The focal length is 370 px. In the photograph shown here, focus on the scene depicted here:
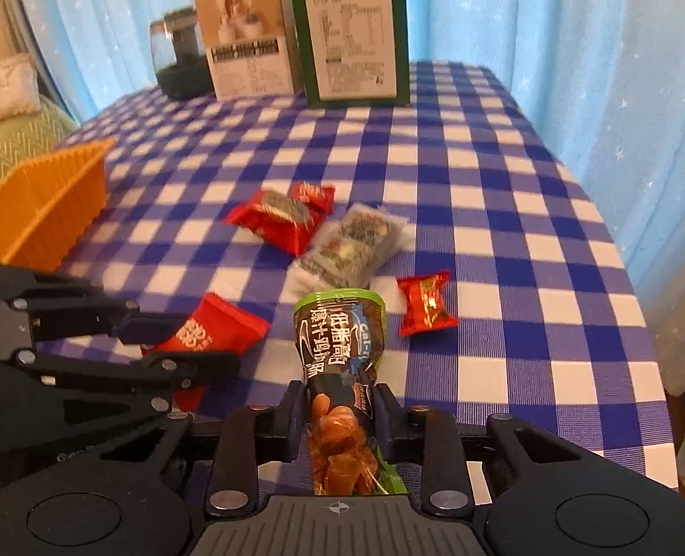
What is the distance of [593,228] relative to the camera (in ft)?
0.857

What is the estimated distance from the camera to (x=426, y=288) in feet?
0.691

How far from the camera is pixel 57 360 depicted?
4.25 inches

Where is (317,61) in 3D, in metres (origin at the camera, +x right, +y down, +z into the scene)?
(-0.029, -0.256, 0.391)

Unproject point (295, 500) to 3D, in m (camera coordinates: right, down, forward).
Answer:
(-0.008, 0.037, 0.055)

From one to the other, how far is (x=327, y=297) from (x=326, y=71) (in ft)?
1.135

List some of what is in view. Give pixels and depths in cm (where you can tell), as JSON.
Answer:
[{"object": "dark jar", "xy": [178, 55], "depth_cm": 53.0}, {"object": "long green-and-black snack packet", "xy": [336, 341], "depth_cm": 15.4}, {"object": "orange basket", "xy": [38, 210]}, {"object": "small red candy", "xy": [424, 300], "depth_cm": 20.6}, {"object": "green box", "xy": [351, 30], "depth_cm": 35.8}, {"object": "blue checked tablecloth", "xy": [490, 205], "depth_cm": 28.6}]

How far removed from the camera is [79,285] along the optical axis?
16.0 centimetres

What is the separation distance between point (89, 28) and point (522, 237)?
4.632 ft

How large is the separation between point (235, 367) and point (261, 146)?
0.279 meters

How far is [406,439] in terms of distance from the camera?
90mm

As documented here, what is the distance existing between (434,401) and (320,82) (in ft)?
1.259

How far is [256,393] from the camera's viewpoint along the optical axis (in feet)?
0.643

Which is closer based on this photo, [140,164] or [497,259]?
[497,259]

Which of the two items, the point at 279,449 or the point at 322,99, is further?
the point at 322,99

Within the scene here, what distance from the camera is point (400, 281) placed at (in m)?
0.229

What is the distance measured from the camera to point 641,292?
2.569ft

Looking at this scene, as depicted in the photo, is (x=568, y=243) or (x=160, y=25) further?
(x=160, y=25)
